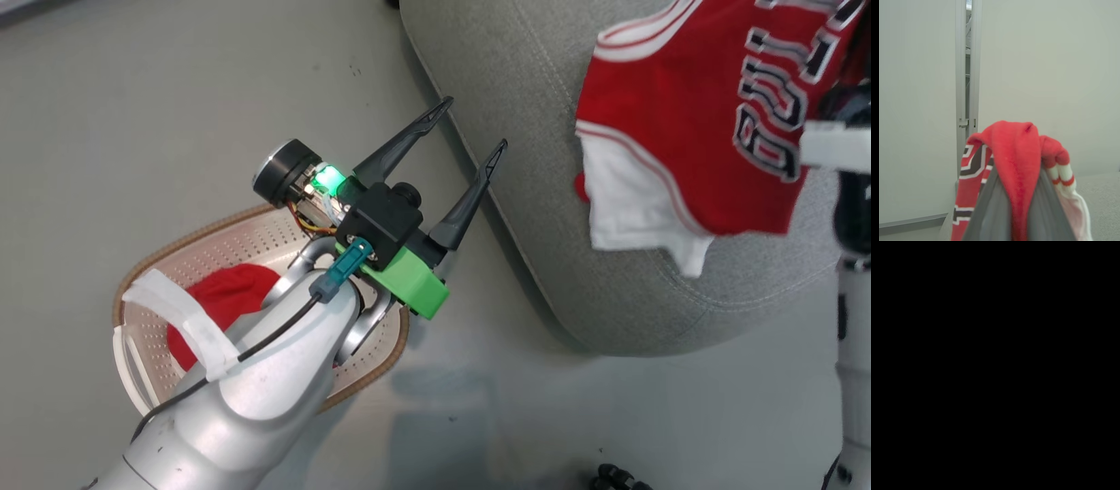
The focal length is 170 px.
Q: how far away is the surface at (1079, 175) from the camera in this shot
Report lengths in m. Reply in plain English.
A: About 0.886 m from the camera.
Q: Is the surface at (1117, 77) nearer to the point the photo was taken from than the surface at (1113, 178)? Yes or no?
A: no
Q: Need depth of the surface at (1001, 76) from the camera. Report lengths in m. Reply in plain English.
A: About 0.648 m from the camera.
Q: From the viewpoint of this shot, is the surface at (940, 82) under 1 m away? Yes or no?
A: yes
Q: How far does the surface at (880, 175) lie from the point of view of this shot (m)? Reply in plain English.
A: Its depth is about 0.621 m.
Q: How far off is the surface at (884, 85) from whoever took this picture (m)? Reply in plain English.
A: It's roughly 0.558 m from the lens.
